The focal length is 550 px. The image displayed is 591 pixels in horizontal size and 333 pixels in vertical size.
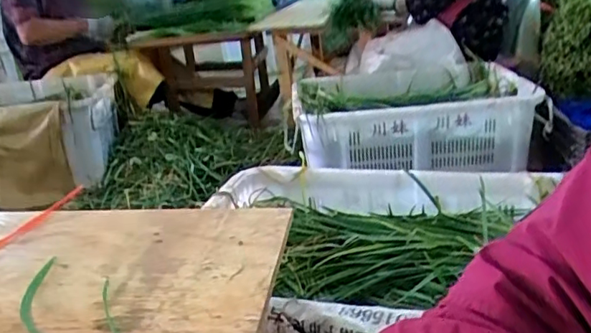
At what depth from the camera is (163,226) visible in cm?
58.3

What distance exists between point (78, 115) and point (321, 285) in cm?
99.3

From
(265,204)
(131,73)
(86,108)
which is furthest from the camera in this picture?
(131,73)

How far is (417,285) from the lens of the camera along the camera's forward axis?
0.801m

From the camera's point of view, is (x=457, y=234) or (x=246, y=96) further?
(x=246, y=96)

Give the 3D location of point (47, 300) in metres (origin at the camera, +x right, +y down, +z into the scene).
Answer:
(-0.215, 0.116, 0.478)

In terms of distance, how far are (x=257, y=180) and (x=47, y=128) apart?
75.5cm

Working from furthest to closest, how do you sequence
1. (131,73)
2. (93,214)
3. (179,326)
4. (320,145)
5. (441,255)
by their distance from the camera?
(131,73), (320,145), (441,255), (93,214), (179,326)

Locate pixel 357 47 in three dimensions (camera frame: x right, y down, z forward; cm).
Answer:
(21.0, -40.5, 186.8)

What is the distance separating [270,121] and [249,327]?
1855 millimetres

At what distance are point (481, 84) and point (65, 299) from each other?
1.376m

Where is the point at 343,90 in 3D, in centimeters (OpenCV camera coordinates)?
(13.7, -22.0, 158.7)

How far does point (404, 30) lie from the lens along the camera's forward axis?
171.8cm

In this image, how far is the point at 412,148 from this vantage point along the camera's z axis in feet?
4.549

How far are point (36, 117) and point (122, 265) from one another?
1084mm

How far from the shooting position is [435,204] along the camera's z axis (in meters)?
1.020

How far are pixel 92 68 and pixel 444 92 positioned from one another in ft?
3.520

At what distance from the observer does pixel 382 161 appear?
138.5cm

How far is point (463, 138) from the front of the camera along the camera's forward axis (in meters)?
1.382

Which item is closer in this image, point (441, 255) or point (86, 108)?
point (441, 255)

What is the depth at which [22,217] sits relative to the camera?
2.042 ft

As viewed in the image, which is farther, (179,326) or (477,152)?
(477,152)

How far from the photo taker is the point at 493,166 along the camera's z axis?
4.659ft
